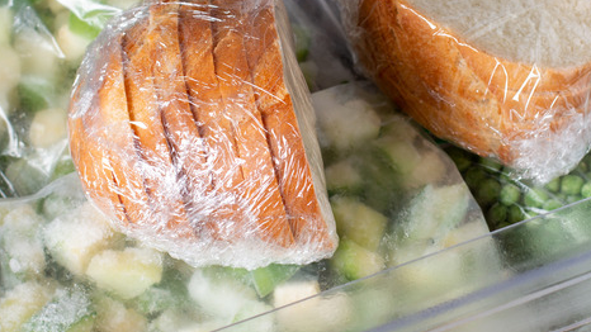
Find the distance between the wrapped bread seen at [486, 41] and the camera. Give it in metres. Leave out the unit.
0.386

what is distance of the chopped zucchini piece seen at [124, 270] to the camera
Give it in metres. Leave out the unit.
0.365

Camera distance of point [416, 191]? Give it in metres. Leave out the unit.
0.393

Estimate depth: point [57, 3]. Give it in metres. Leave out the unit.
0.414

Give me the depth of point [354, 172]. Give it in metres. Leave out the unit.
0.394

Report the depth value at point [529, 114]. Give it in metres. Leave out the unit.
0.385

